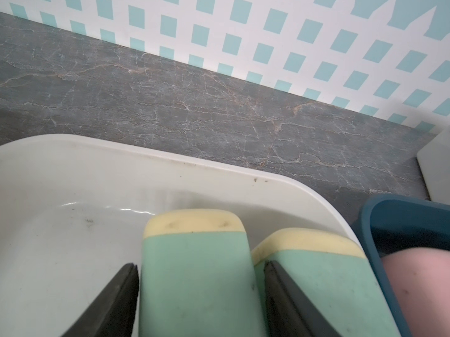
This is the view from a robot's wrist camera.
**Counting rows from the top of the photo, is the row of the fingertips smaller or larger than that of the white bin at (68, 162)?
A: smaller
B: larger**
B

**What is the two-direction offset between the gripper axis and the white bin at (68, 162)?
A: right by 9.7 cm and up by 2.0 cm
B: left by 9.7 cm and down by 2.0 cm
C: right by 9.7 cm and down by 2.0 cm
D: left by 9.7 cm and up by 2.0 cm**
D

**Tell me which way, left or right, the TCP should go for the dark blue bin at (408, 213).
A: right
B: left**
A

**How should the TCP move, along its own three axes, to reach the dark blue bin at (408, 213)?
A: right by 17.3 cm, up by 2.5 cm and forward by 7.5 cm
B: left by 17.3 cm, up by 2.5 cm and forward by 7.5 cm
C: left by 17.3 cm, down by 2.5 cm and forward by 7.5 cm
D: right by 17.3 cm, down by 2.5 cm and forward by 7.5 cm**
D

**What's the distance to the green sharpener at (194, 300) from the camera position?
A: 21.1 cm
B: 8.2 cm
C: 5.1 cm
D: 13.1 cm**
B

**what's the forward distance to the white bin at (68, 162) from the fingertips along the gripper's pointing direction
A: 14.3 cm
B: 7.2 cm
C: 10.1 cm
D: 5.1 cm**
B

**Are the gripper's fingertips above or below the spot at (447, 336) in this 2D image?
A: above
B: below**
A

